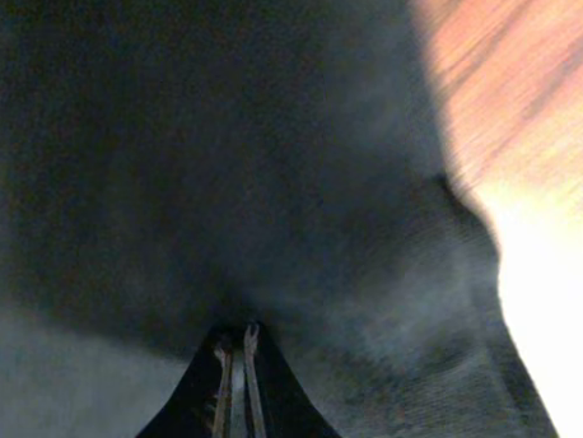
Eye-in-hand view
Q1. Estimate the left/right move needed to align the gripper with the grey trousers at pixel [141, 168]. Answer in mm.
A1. Roughly 20 millimeters left for the grey trousers at pixel [141, 168].

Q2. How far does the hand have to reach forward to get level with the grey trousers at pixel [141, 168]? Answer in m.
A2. That'd be 0.009 meters.

